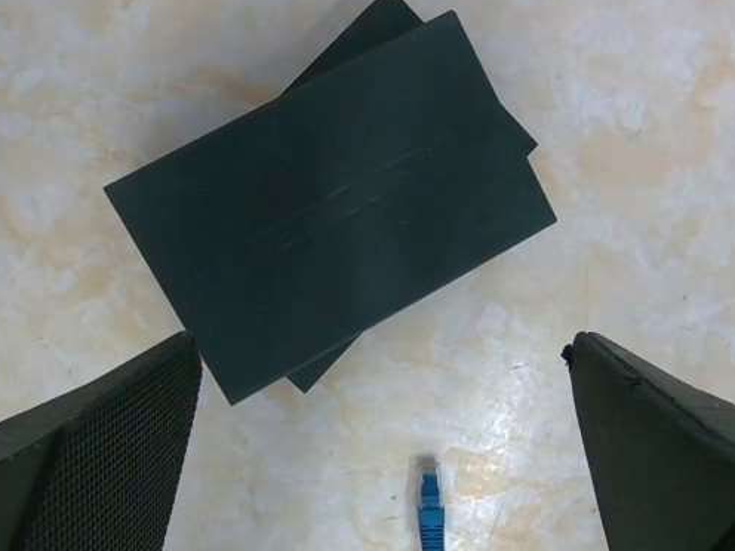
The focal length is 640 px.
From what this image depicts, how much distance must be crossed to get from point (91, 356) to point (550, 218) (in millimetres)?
218

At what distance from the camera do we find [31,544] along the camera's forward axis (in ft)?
0.260

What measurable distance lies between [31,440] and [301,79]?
22.3 cm

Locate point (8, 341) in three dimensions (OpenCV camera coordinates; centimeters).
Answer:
(-16.4, 3.0, 29.5)

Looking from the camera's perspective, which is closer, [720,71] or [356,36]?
[356,36]

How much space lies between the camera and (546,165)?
32.4 cm

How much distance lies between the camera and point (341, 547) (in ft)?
1.060

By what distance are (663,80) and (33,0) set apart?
0.309 m

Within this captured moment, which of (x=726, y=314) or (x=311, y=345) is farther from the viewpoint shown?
(x=726, y=314)

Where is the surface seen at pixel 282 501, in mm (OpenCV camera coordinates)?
(-42, 111, 318)

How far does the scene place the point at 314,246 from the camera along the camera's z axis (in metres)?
0.261

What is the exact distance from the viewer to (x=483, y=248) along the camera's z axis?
0.271m

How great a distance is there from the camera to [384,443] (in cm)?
32.2

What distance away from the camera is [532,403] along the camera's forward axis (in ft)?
1.088

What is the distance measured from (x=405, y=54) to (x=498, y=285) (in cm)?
12.6

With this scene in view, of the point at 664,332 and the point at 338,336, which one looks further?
the point at 664,332

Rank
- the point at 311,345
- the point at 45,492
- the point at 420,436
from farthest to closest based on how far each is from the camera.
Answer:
the point at 420,436 > the point at 311,345 > the point at 45,492

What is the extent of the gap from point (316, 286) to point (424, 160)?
0.068 metres

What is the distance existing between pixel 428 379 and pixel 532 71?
0.165 m

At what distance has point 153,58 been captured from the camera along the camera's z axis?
0.295 meters

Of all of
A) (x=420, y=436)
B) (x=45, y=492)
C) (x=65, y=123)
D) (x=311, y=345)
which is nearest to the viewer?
(x=45, y=492)

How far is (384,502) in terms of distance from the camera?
325 mm

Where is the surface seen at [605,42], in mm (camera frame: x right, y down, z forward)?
(123, -120, 324)
